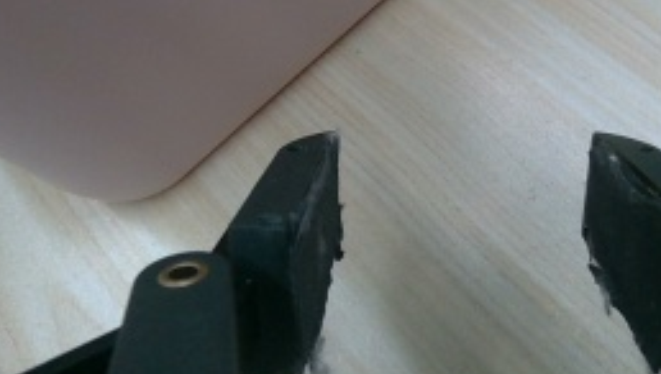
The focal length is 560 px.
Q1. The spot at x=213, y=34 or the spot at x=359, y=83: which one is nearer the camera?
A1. The spot at x=213, y=34.

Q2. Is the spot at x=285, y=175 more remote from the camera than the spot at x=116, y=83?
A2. No.

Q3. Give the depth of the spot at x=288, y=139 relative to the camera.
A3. 15.2cm.

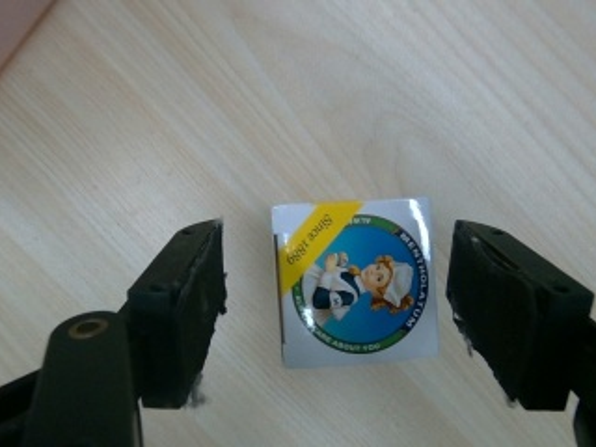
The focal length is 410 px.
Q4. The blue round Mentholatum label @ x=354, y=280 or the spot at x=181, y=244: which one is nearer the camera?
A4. The spot at x=181, y=244.

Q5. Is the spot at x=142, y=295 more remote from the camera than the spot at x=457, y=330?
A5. No.

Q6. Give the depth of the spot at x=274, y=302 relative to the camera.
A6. 17.5cm.

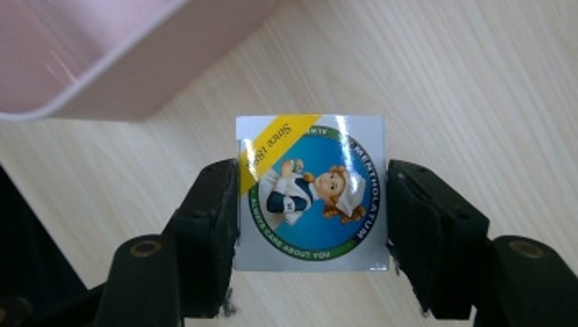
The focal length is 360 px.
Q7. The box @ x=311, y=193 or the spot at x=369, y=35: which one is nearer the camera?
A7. The box @ x=311, y=193.

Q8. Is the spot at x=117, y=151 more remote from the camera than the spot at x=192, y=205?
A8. Yes.

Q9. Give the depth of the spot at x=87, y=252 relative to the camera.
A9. 26.1cm.

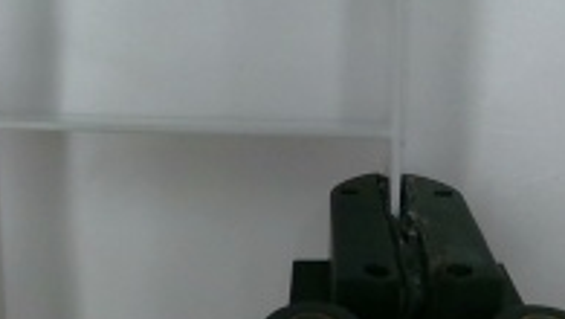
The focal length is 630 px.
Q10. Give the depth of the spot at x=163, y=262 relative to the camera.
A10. 17.5cm.

